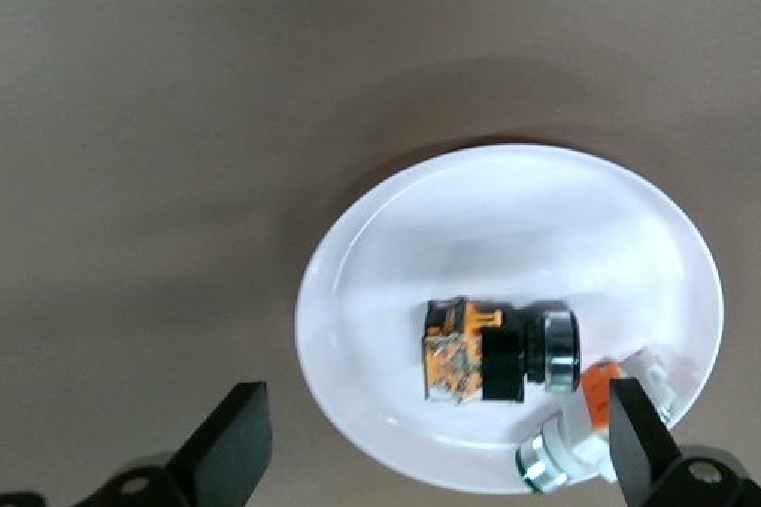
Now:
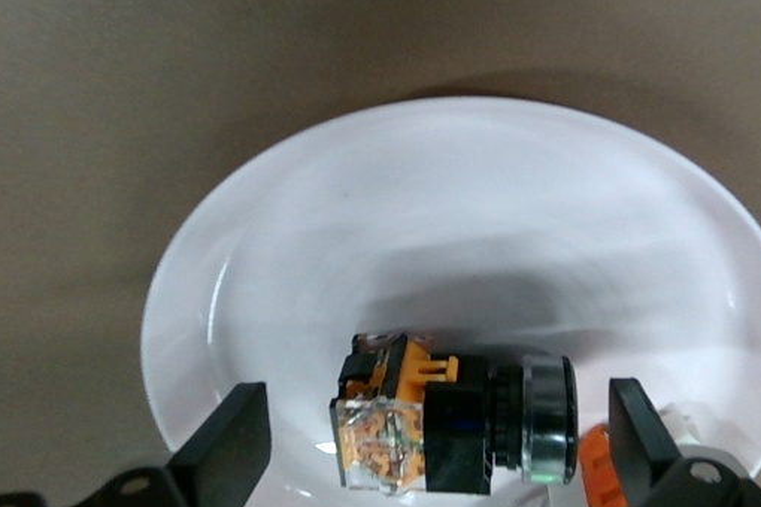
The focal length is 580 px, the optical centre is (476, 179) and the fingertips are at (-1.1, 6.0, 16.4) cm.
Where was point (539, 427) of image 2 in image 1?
[556, 353]
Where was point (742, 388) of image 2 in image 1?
[691, 332]
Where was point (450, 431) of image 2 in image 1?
[499, 356]
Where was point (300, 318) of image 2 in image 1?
[394, 288]
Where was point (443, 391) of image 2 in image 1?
[493, 332]
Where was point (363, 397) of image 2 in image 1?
[442, 335]
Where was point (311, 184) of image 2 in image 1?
[405, 200]
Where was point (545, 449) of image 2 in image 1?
[560, 368]
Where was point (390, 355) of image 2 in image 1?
[455, 312]
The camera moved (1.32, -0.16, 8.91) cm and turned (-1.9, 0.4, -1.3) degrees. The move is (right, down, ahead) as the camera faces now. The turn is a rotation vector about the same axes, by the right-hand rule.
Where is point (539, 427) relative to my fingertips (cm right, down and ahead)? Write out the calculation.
In image 1: (556, 353)
Lens distortion: small
With the camera's turn undone = (556, 353) rotated by (1.9, -0.4, 1.3) degrees = (547, 334)
Parallax in y = 334 - 427 = -93 px
Pixels from centre = 334 - 179 = 155 px
Depth = (focal length × move down - pixels from centre × move ahead) / parallax = (580 × (-0.16) - 155 × 8.91) / (-93) = (-92.8 - 1381.05) / (-93) = -1473.85 / (-93) = 15.8 cm
Right of the camera = (x - centre x) × depth / focal length = (539 - 476) × 15.8 / 580 = 1.7 cm
Down from the camera = (y - centre y) × depth / focal length = (427 - 179) × 15.8 / 580 = 6.8 cm
From the fingertips = (right, down, depth) - fingertips = (1.7, 6.8, 15.8) - (-1.1, 6.0, 16.4) = (2.8, 0.8, -0.6) cm
Would the fingertips close on that exact spot? maybe
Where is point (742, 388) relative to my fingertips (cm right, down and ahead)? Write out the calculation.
In image 1: (691, 332)
Lens distortion: small
With the camera's turn undone = (691, 332) rotated by (1.9, -0.4, 1.3) degrees = (681, 316)
Parallax in y = 316 - 388 = -72 px
Pixels from centre = 316 - 179 = 137 px
Depth = (focal length × move down - pixels from centre × move ahead) / parallax = (580 × (-0.16) - 137 × 8.91) / (-72) = (-92.8 - 1220.67) / (-72) = -1313.47 / (-72) = 18.2 cm
Right of the camera = (x - centre x) × depth / focal length = (742 - 476) × 18.2 / 580 = 8.3 cm
Down from the camera = (y - centre y) × depth / focal length = (388 - 179) × 18.2 / 580 = 6.6 cm
From the fingertips = (right, down, depth) - fingertips = (8.3, 6.6, 18.2) - (-1.1, 6.0, 16.4) = (9.4, 0.6, 1.8) cm
Would the fingertips close on that exact spot? no
